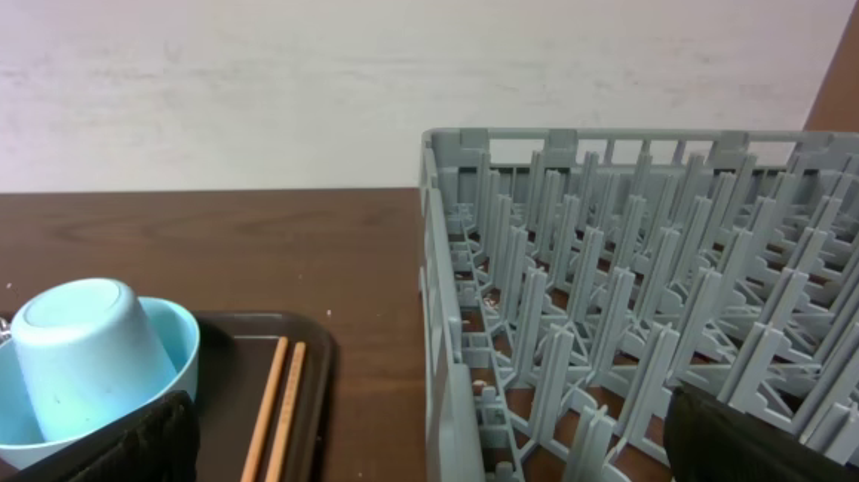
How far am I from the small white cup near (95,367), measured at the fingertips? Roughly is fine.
23 centimeters
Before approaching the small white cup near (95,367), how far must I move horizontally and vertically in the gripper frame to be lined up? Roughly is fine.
left: 17 centimeters, down: 8 centimeters
